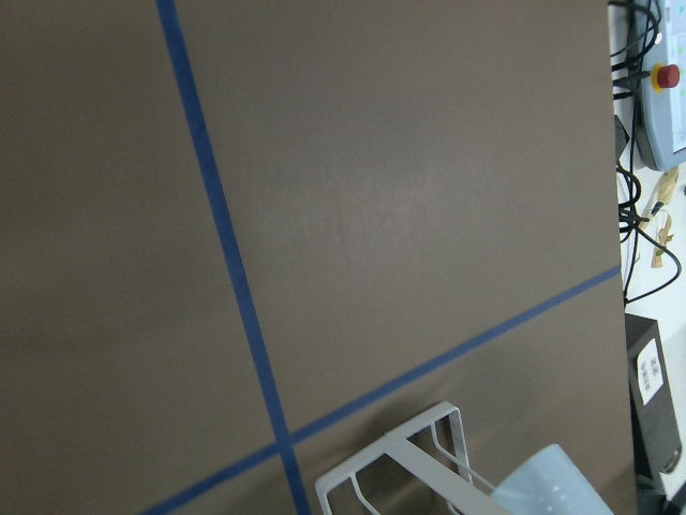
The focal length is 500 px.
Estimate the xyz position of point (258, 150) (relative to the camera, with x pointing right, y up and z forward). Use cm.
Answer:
(-5.3, 6.5, 30.7)

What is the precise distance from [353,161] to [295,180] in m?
0.046

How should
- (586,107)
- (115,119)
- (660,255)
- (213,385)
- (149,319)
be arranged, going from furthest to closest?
(660,255) → (586,107) → (213,385) → (149,319) → (115,119)

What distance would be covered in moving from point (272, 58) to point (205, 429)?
23.5 cm

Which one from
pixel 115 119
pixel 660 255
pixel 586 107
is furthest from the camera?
pixel 660 255

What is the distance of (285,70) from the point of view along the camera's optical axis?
0.308 metres

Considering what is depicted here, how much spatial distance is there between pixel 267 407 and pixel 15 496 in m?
0.145

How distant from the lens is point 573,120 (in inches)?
17.84

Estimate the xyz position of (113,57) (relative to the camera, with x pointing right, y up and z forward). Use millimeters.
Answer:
(-121, 104, 259)

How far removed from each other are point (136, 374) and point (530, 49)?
38.6 centimetres

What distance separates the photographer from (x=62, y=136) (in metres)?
0.253

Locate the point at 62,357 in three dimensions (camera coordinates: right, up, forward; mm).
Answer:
(-152, -55, 267)

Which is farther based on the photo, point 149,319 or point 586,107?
point 586,107

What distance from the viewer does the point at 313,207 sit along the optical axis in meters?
0.331

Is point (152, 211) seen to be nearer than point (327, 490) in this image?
Yes

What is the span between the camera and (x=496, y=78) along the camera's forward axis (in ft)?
1.306

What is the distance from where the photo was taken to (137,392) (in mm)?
289

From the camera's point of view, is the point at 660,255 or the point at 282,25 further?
the point at 660,255

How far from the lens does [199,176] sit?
291mm

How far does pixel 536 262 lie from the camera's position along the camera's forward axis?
45.3 cm

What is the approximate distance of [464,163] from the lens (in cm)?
39.3

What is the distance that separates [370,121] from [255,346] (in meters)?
0.171

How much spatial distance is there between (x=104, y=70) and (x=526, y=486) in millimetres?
350
